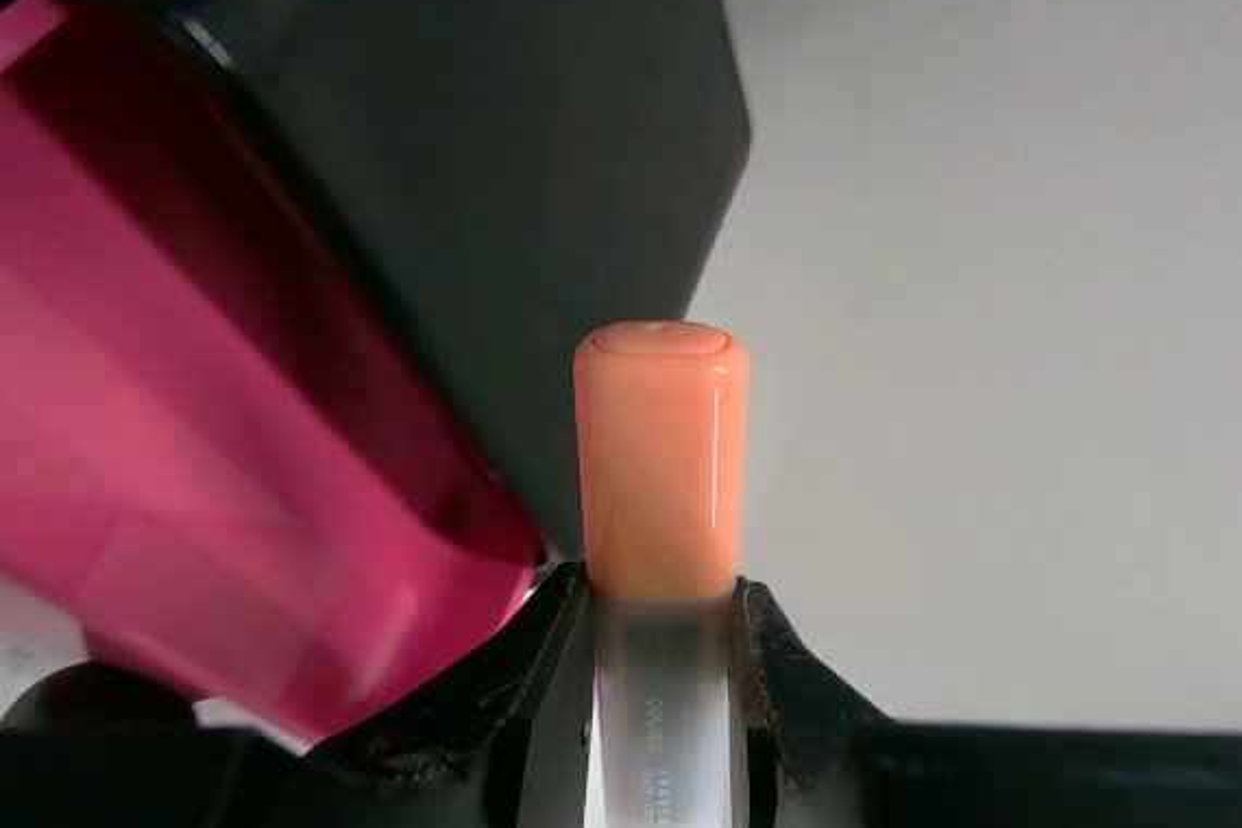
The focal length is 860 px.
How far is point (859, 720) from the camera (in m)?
0.09
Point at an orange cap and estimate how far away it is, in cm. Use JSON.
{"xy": [661, 384], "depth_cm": 11.2}
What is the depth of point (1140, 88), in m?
0.32
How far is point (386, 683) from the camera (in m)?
0.23
